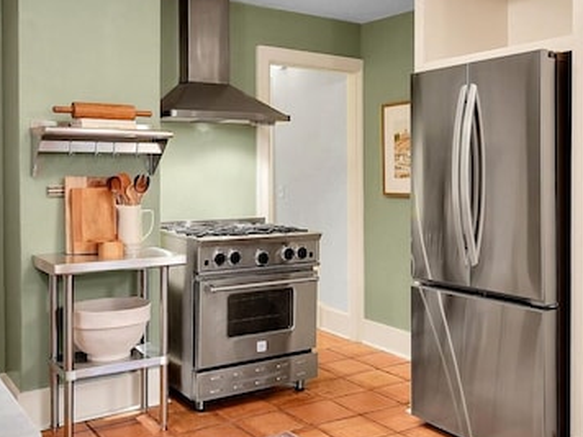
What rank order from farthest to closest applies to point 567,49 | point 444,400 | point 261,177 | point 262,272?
point 261,177 → point 262,272 → point 444,400 → point 567,49

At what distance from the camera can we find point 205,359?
147 inches

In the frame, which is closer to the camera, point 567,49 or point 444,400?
point 567,49

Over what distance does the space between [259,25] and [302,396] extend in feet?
7.99

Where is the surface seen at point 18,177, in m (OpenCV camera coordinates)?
(-1.34, -0.21, 3.49)

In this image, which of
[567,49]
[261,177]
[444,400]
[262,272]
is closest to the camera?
[567,49]

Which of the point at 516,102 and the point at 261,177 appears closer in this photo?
the point at 516,102

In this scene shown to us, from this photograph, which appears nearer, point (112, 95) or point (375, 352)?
point (112, 95)

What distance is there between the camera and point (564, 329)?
2.83 metres

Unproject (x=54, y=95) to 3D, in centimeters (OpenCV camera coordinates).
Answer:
(-118, -62, 350)

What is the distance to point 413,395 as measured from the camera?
350 centimetres

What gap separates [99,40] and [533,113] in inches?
87.3

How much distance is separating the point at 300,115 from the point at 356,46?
100 cm

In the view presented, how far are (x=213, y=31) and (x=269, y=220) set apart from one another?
1.32 m

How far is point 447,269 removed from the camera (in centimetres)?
320

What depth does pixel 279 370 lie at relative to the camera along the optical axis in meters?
3.98

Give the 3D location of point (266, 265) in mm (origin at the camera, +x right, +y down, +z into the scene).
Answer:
(-138, 265, 3890)

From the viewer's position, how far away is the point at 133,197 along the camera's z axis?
3.62m

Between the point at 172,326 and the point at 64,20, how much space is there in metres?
1.76

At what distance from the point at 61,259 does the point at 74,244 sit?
0.68 feet

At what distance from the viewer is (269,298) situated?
393 cm

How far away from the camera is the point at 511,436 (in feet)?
9.62

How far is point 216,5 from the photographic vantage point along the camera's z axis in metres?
4.21
